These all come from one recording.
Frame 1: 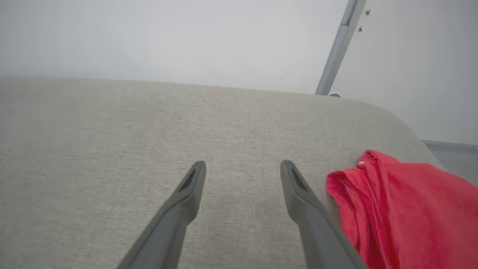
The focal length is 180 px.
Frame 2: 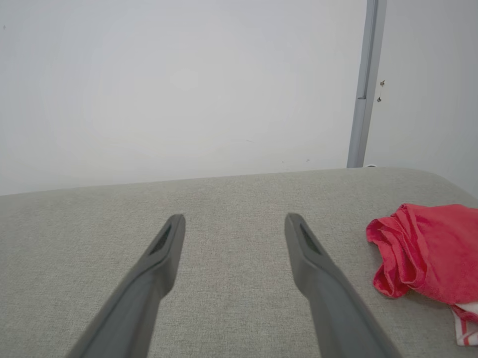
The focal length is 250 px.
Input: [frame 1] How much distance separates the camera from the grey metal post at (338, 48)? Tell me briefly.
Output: 0.476 m from the camera.
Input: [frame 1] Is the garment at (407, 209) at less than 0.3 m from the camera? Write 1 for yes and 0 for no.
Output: 1
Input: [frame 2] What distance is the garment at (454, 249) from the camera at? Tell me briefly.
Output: 0.236 m, roughly.
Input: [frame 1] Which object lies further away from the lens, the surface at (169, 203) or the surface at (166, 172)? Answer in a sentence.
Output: The surface at (166, 172) is the farther one.
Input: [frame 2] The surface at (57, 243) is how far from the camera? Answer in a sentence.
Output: The surface at (57, 243) sits about 0.333 m away.
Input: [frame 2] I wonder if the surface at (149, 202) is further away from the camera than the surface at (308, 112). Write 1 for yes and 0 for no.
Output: 0
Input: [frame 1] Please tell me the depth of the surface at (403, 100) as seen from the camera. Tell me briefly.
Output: 0.591 m from the camera.
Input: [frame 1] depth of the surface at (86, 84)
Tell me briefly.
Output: Close to 0.333 m.
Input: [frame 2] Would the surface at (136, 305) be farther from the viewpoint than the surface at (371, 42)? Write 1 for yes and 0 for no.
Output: 0
